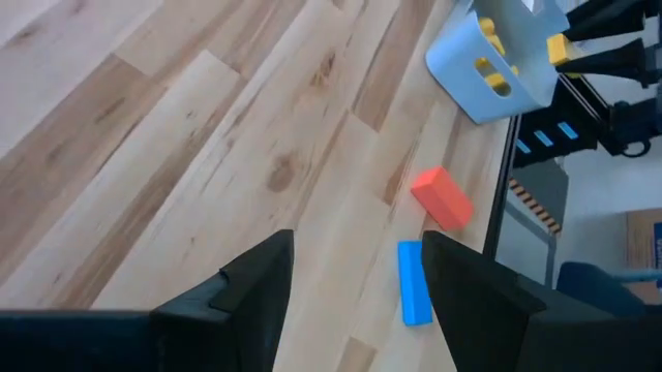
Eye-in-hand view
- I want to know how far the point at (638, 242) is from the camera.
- 218 cm
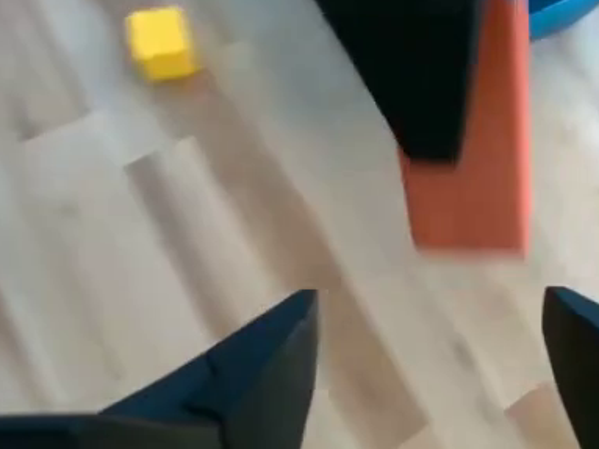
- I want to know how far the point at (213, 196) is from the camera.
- 33 cm
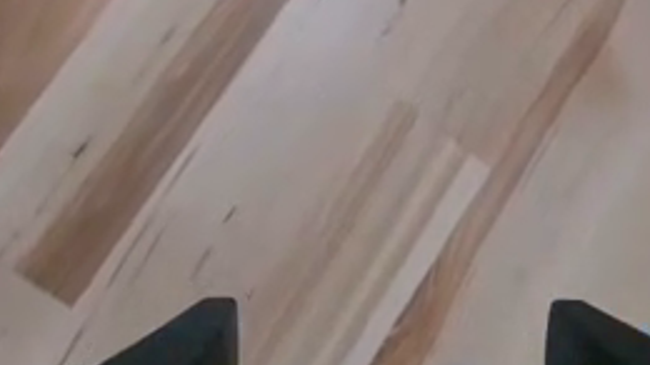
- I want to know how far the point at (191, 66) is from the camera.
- 26 cm
